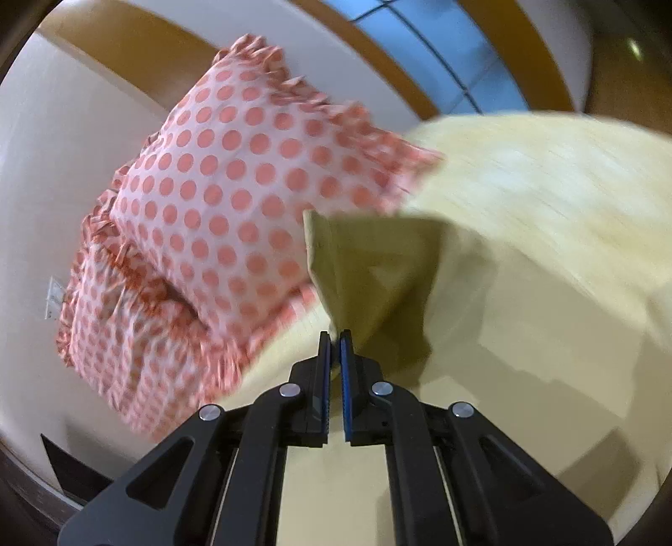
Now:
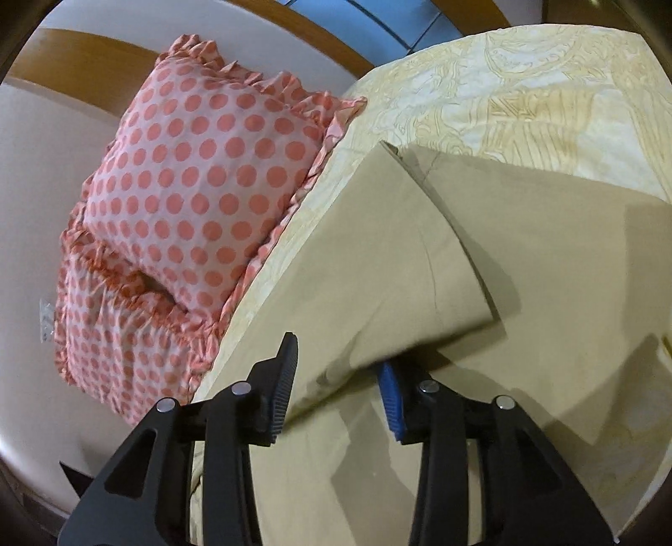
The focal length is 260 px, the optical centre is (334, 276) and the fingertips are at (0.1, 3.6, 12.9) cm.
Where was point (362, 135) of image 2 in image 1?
[439, 200]
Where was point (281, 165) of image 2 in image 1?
[344, 210]
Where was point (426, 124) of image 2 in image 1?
[517, 218]
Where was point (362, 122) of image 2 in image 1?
[439, 185]
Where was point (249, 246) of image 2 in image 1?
[294, 286]
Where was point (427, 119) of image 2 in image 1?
[518, 212]
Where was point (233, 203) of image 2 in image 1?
[285, 240]
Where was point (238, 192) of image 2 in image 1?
[292, 229]
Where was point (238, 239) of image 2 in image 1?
[283, 277]
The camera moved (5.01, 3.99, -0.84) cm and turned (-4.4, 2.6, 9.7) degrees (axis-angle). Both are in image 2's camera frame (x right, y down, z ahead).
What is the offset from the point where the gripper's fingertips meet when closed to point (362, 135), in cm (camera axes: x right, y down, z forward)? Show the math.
Match in image 1: (439, 200)
Lens distortion: too large to triangulate
Estimated depth: about 25.2 cm
Right of the camera: about 3.0 cm
Down from the camera: about -15.3 cm
Offset = (right, down, depth) - fingertips = (3.0, -15.3, 25.2) - (0.1, 3.6, 12.9) = (2.9, -18.9, 12.3) cm
If I closed now, would that point be between the fingertips? no
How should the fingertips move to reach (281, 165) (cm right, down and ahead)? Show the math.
Match in image 1: (344, 210)
Lens distortion: too large to triangulate
Estimated depth: about 31.5 cm
Right of the camera: about -7.0 cm
Down from the camera: about -14.5 cm
Offset = (right, down, depth) - fingertips = (-7.0, -14.5, 31.5) - (0.1, 3.6, 12.9) = (-7.1, -18.1, 18.6) cm
If I closed now, would that point be between the fingertips? no
